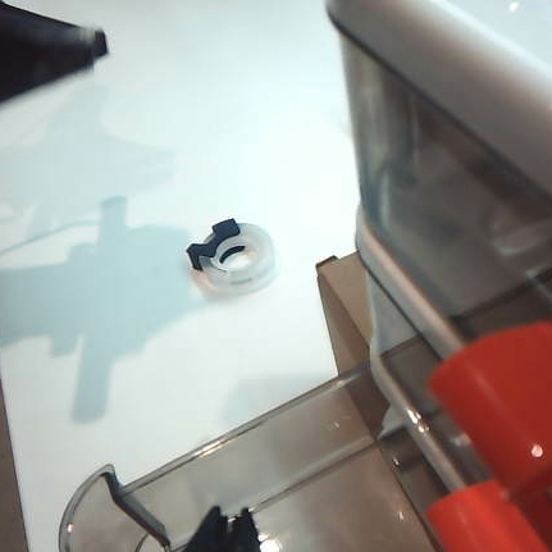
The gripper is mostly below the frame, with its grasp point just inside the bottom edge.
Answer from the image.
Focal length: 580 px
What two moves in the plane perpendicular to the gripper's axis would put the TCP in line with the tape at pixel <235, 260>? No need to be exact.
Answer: left: 0.03 m; down: 0.10 m
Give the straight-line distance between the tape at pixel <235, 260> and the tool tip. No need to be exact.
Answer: 0.30 m
